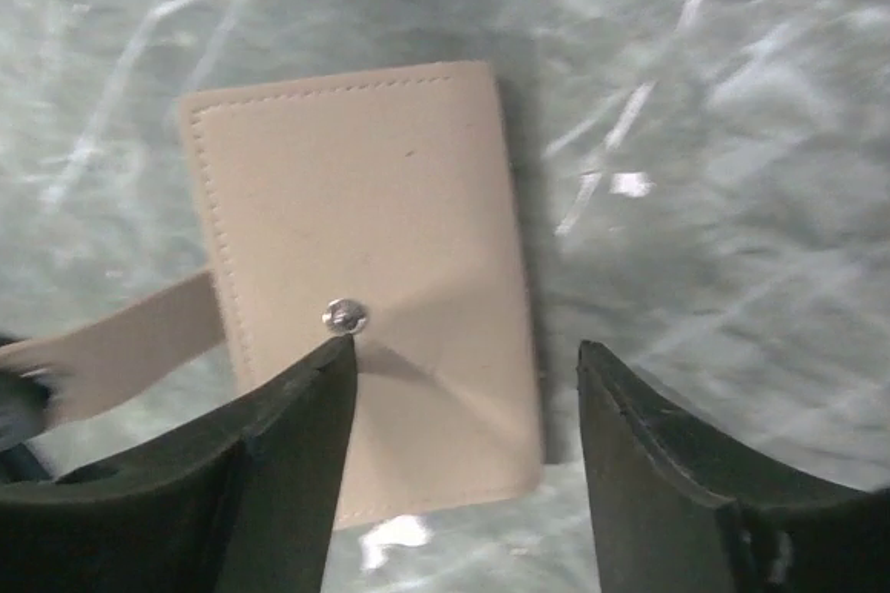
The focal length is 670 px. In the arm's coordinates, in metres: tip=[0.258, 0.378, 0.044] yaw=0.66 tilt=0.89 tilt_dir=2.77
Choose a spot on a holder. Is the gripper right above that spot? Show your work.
Holder: pixel (364, 212)
Spot straight below the gripper: (488, 344)
Offset right in the image ≈ -0.020 m
Offset up in the image ≈ 0.032 m
Image right, in the arm's axes = (cos(yaw), sin(yaw)) = (cos(0.66), sin(0.66)) = (0.790, 0.613)
Image up, in the arm's axes = (-sin(yaw), cos(yaw)) = (-0.613, 0.790)
Move = offset right × image right + offset up × image up = -0.020 × (0.790, 0.613) + 0.032 × (-0.613, 0.790) = (-0.035, 0.013) m
New position = tip + move = (0.258, 0.378) + (-0.035, 0.013) = (0.223, 0.391) m
Distance to move = √((-0.035)² + 0.013²) = 0.037 m
Lined up (within 0.02 m)? 0.037 ≥ 0.02, so no
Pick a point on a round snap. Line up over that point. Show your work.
Round snap: pixel (346, 315)
Spot straight below the gripper: (488, 344)
Offset right in the image ≈ -0.024 m
Offset up in the image ≈ 0.008 m
Image right, in the arm's axes = (cos(yaw), sin(yaw)) = (cos(0.66), sin(0.66)) = (0.790, 0.613)
Image up, in the arm's axes = (-sin(yaw), cos(yaw)) = (-0.613, 0.790)
Move = offset right × image right + offset up × image up = -0.024 × (0.790, 0.613) + 0.008 × (-0.613, 0.790) = (-0.024, -0.008) m
New position = tip + move = (0.258, 0.378) + (-0.024, -0.008) = (0.234, 0.370) m
Distance to move = √((-0.024)² + (-0.008)²) = 0.025 m
Lined up before moving (within 0.02 m)? 0.025 ≥ 0.02, so no
